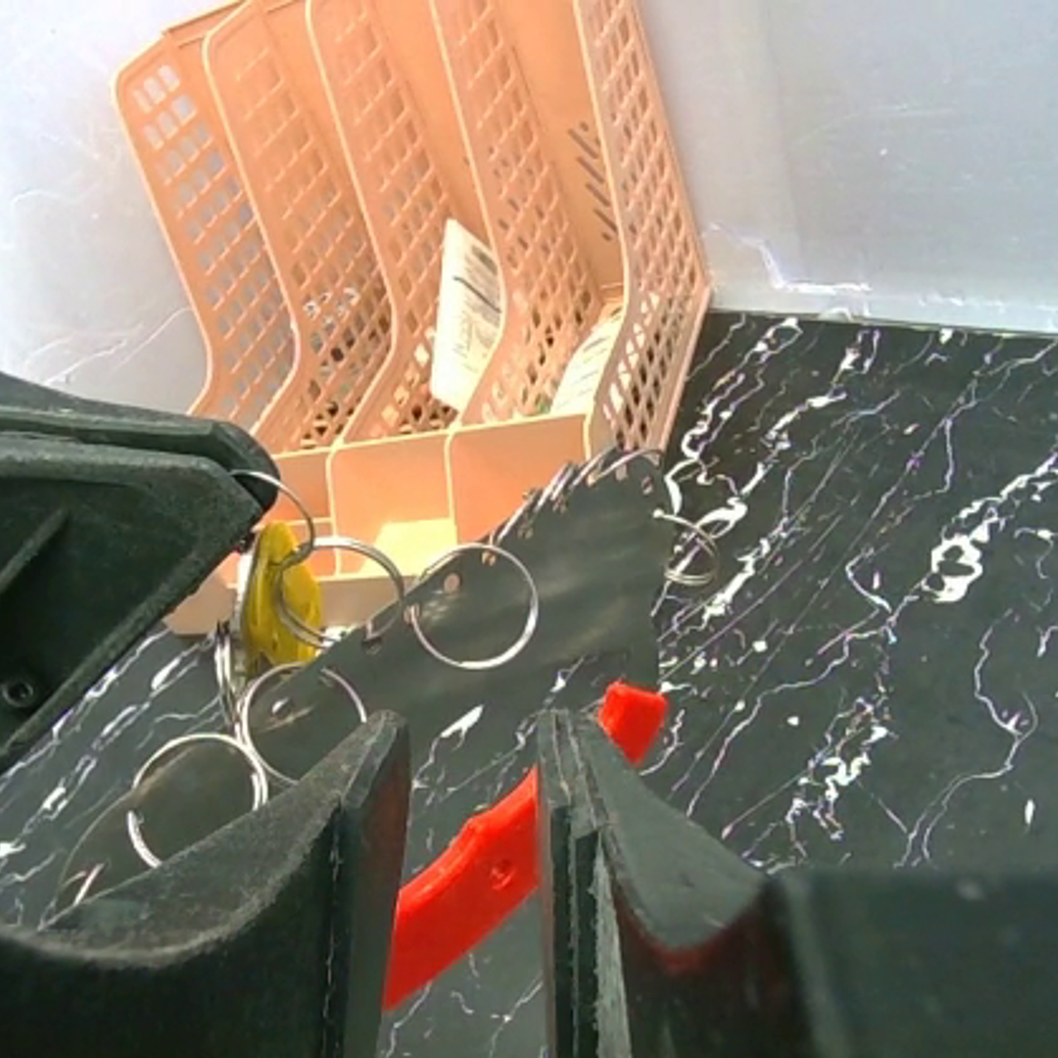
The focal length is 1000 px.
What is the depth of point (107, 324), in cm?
73.5
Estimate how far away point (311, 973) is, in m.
0.074
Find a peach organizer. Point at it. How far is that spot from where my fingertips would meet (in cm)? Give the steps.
Where the fingertips would meet: at (470, 727), depth ≈ 14.9 cm
Peach organizer: at (311, 137), depth ≈ 68.6 cm
Ahead = object depth - fingertip depth = 68.6 - 14.9 = 53.7 cm
Right of the fingertips ≈ -14.0 cm
Down from the fingertips ≈ -34.9 cm
Distance = √(ahead² + right² + down²) = √(53.7² + (-14.0)² + (-34.9)²) = 65.6 cm
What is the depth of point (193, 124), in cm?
68.0
